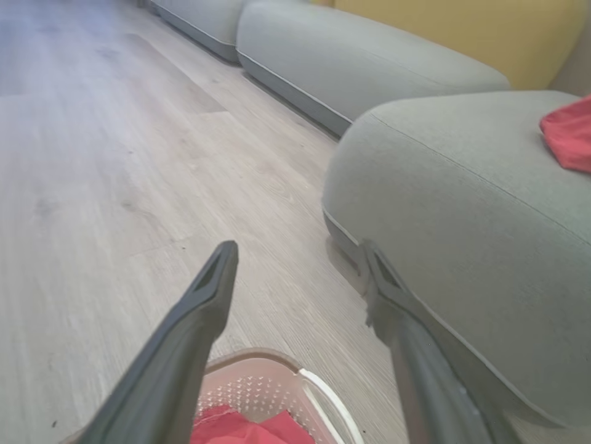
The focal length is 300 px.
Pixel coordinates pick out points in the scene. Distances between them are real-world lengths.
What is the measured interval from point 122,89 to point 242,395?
4.326ft

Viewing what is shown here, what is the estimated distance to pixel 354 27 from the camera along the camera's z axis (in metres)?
1.20

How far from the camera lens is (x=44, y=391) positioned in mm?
434

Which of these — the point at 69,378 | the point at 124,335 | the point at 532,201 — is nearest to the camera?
the point at 532,201

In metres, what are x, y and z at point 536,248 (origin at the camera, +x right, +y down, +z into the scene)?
(0.305, 0.034, 0.365)

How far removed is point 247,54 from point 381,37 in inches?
28.40

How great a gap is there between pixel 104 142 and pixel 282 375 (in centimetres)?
90.8

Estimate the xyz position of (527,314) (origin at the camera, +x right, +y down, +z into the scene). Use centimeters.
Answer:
(30.6, 12.3, 38.3)

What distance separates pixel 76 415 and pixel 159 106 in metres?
1.08

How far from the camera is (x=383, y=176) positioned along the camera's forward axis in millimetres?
515

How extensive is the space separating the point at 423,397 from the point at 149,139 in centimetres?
110.0

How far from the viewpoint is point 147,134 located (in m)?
1.01

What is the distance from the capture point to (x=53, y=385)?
442mm

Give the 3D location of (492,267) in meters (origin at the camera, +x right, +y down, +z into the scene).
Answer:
(0.274, 0.064, 0.407)

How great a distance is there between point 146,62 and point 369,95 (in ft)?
3.98

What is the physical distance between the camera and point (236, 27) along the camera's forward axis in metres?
1.57

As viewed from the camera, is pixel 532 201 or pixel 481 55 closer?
pixel 532 201

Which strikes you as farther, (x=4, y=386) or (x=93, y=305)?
(x=93, y=305)

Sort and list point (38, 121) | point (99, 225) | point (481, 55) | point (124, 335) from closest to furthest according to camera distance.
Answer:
point (124, 335) → point (99, 225) → point (38, 121) → point (481, 55)

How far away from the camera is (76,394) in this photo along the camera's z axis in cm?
43.9

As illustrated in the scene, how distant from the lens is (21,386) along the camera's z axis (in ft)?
1.42

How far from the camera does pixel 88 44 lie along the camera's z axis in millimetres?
1606
